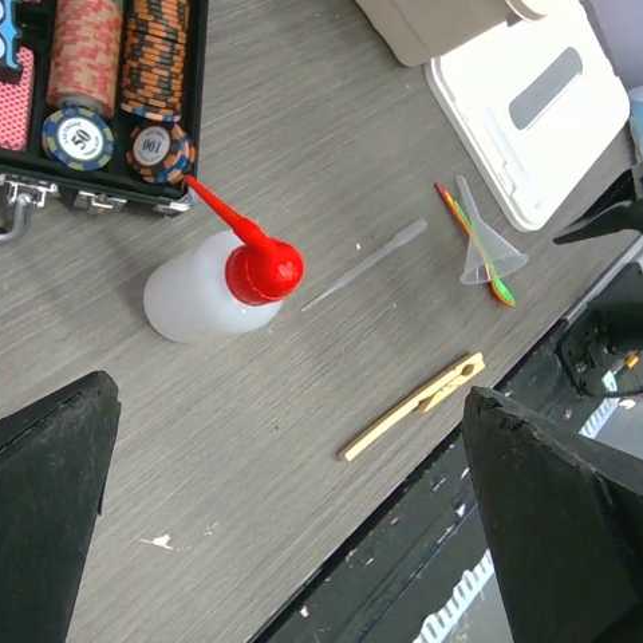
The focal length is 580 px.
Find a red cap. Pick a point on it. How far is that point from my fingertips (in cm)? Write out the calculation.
Where the fingertips would meet: pixel (288, 394), depth ≈ 14.9 cm
Red cap: pixel (264, 275), depth ≈ 28.4 cm
Forward = object depth - fingertip depth = 28.4 - 14.9 = 13.5 cm
Right of the fingertips ≈ -1.5 cm
Down from the fingertips ≈ -4.2 cm
Straight-line distance = √(forward² + right² + down²) = √(13.5² + (-1.5)² + (-4.2)²) = 14.2 cm
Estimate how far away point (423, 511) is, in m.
0.505
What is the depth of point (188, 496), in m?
0.398
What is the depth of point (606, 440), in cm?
65.1
